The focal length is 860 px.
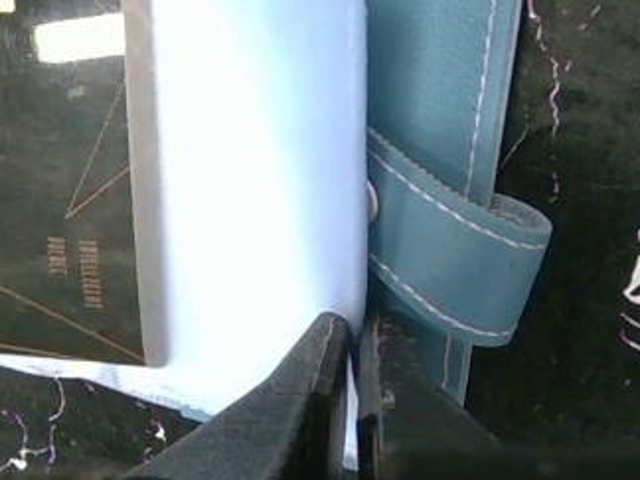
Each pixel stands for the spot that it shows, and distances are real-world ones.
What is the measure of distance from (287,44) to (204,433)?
0.215 ft

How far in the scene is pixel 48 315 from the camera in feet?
0.57

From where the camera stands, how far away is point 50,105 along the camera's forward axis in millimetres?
153

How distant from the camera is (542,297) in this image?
5.53 inches

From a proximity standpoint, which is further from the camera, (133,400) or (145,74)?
(133,400)

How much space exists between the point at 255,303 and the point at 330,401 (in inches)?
1.66

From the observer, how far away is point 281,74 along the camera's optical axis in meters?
0.14

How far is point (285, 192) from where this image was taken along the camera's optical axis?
14.4cm

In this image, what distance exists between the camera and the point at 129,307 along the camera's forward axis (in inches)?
6.67

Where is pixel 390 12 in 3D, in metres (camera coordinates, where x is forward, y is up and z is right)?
(0.130, 0.035, 0.011)

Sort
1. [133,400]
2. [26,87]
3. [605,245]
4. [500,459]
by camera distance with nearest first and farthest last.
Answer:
[500,459], [605,245], [26,87], [133,400]

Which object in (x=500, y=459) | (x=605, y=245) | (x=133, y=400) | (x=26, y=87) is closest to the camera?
(x=500, y=459)

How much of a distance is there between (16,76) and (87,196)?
2.4 centimetres

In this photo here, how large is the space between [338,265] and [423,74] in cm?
3.5

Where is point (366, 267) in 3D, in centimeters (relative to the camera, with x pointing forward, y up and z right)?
(14.4, -0.5, 0.8)

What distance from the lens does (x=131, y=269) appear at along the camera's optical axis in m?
0.17

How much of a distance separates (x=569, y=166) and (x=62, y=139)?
8.8cm

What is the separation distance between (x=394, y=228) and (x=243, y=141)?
0.03 m

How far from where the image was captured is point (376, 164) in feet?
0.45

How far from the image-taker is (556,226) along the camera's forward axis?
0.13m

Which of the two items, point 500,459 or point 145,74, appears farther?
point 145,74

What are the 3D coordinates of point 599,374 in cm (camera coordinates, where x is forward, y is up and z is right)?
(14.1, -2.3, 4.7)

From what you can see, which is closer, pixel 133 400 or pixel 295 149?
pixel 295 149
